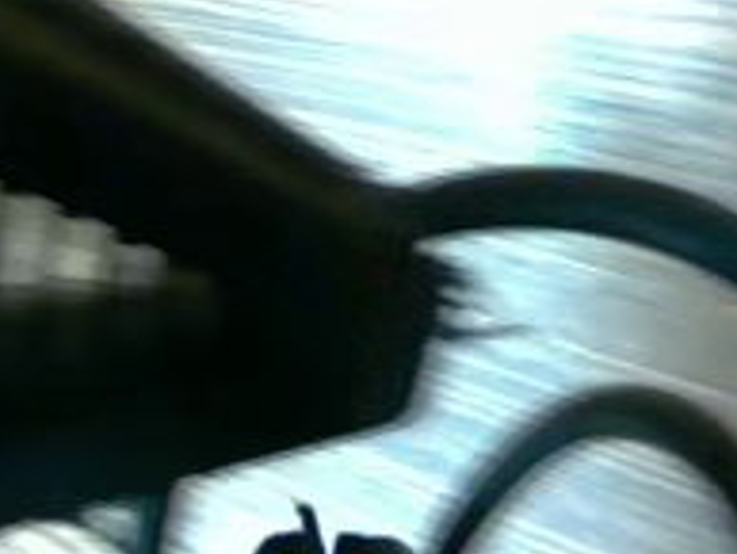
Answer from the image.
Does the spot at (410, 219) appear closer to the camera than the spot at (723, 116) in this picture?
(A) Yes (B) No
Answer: (A) Yes
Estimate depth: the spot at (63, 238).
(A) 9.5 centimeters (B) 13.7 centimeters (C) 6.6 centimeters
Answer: (A) 9.5 centimeters
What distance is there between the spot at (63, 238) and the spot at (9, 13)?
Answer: 1.8 centimeters.
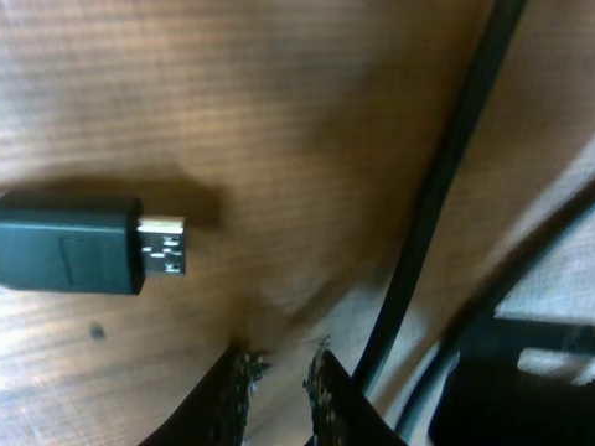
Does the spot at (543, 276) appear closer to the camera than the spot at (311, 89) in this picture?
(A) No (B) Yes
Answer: (A) No
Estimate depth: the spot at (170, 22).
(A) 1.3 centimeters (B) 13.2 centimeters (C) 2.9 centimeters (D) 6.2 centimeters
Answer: (D) 6.2 centimeters
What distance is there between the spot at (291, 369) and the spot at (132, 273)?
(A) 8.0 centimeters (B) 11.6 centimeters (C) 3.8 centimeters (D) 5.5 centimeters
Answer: (D) 5.5 centimeters
